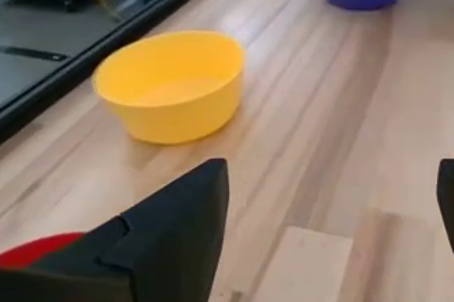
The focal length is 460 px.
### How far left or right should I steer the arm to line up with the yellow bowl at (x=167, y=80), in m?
0.129 meters to the left

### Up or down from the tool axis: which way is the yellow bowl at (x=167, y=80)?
down

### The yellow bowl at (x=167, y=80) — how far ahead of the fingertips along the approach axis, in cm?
30.8 centimeters

